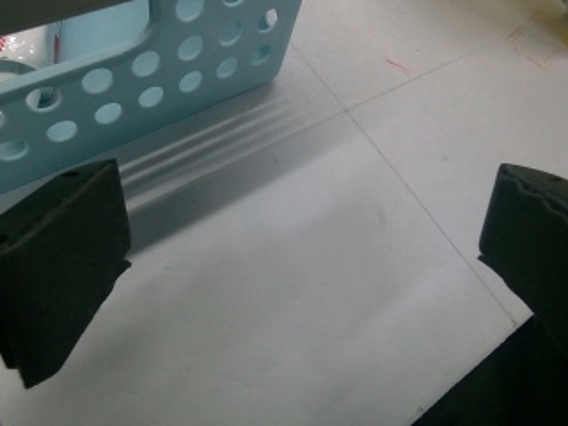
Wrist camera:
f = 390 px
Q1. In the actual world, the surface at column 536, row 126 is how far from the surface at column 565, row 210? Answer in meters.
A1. 0.147 meters

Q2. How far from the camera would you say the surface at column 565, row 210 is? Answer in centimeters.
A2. 6.8 centimeters

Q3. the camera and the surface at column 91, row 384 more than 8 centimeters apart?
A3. Yes

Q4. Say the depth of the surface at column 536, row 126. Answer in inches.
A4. 7.4 inches

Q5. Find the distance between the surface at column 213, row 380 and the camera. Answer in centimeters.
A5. 11.8 centimeters

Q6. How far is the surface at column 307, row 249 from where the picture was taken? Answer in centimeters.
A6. 14.1 centimeters

